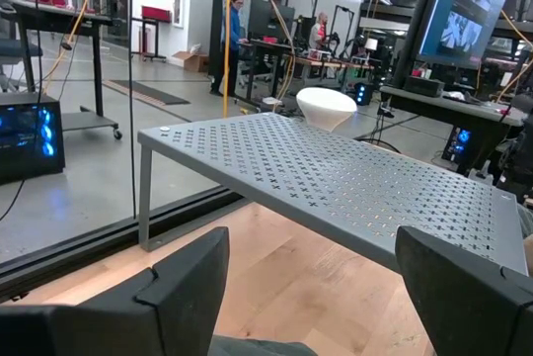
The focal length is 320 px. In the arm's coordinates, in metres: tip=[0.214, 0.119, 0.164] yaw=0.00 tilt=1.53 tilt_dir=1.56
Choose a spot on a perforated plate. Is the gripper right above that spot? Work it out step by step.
Perforated plate: pixel (355, 191)
Going straight down, the gripper lands: below the picture
Error right in the picture ≈ 0.060 m
Error up in the picture ≈ 0.149 m
Picture right, in the arm's axes = (cos(yaw), sin(yaw)) = (cos(0.00), sin(0.00)) = (1.000, 0.000)
Picture up, in the arm's axes = (-sin(yaw), cos(yaw)) = (0.000, 1.000)
Move = error right * picture right + error up * picture up = 0.060 * (1.000, 0.000) + 0.149 * (0.000, 1.000) = (0.060, 0.149) m
Goal = tip + move = (0.214, 0.119) + (0.060, 0.149) = (0.274, 0.268) m
Distance to move = sqrt(0.060^2 + 0.149^2) = 0.161 m
Lined up (within 0.02 m)? 0.161 >= 0.02, so no
